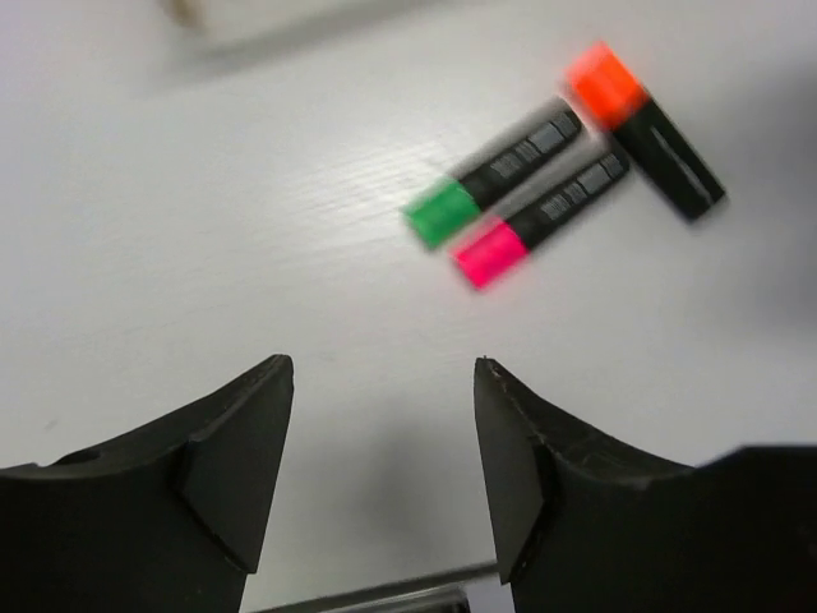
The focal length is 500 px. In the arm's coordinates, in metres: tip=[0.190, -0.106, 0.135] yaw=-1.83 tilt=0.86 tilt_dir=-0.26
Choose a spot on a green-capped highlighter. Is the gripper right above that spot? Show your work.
Green-capped highlighter: at (492, 185)
Going straight down, the gripper lands at: (393, 336)
Offset right in the image ~ 0.052 m
Offset up in the image ~ 0.079 m
Image right, in the arm's axes = (cos(yaw), sin(yaw)) = (cos(-1.83), sin(-1.83)) = (-0.256, -0.967)
Image up, in the arm's axes = (-sin(yaw), cos(yaw)) = (0.967, -0.256)
Move = offset right * image right + offset up * image up = 0.052 * (-0.256, -0.967) + 0.079 * (0.967, -0.256) = (0.063, -0.071) m
Goal = tip + move = (0.190, -0.106) + (0.063, -0.071) = (0.253, -0.177) m
Distance to move = sqrt(0.063**2 + (-0.071)**2) = 0.095 m
Lined up (within 0.02 m)? 0.095 >= 0.02, so no
